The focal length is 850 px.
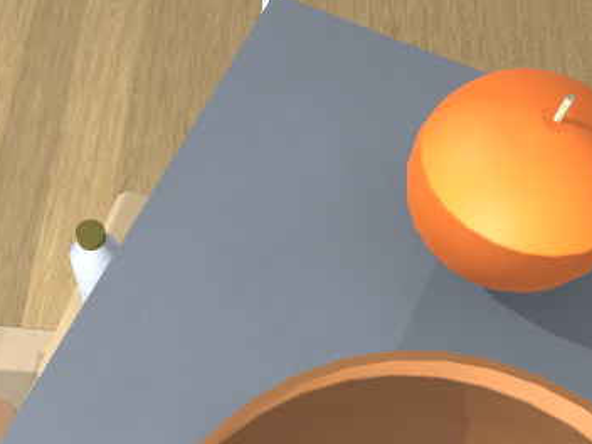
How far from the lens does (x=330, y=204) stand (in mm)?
326

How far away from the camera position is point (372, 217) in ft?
1.06

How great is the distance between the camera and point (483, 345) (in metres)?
0.30

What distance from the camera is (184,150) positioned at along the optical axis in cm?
33.2

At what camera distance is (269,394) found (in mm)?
233

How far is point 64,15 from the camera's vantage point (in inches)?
95.23

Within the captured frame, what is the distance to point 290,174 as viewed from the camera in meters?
0.33

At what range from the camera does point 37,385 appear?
10.94 inches
